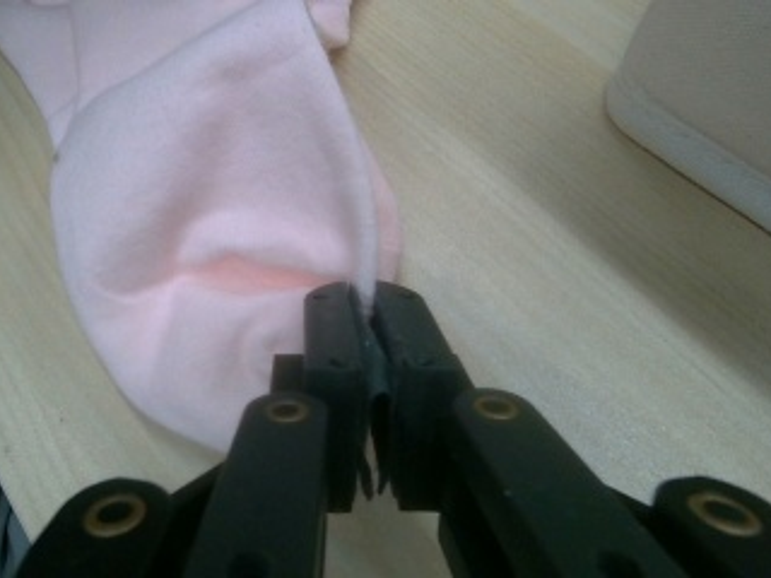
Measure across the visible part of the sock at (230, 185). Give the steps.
Physical size: about 7.6 cm
Endpoints: (57, 241), (364, 142)
Size in pixels = sqrt((364 - 57)^2 + (241 - 142)^2) = 323 px
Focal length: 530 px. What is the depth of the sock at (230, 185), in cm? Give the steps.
Depth = focal length * physical size / size in pixels = 530 * 7.6 / 323 = 12.5 cm
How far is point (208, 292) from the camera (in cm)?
11.7
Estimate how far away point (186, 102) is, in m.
0.114
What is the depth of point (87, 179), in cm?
12.0
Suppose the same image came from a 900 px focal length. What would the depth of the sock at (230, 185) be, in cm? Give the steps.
Depth = focal length * physical size / size in pixels = 900 * 7.6 / 323 = 21.2 cm
